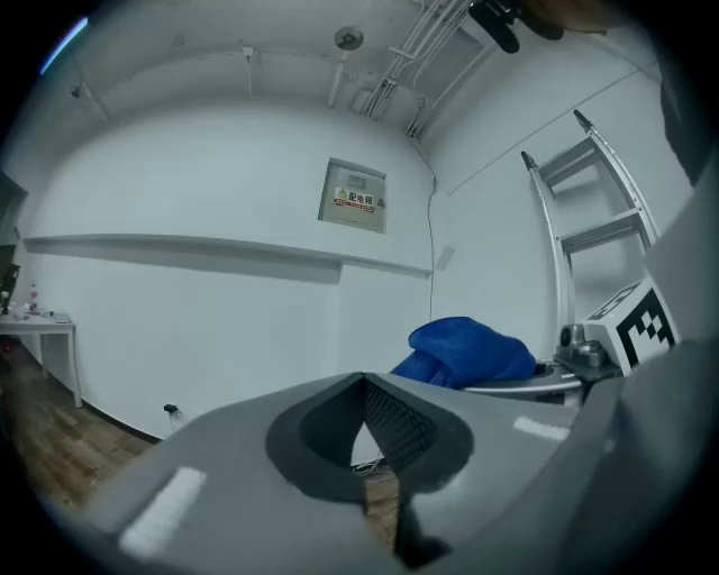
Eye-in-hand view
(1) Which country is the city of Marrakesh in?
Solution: Marrakesh is in Morocco.
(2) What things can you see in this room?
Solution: I can see a metal ladder, a bundle of blue fabric, a white box with a black-and-white pattern, a white table, a panel with a sign on the wall, and pipes along the ceiling.
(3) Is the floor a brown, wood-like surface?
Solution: Yes, the floor looks like brown wooden planks.
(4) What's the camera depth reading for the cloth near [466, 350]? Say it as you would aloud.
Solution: Thirteen centimetres.
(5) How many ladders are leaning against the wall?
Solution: Just one ladder.
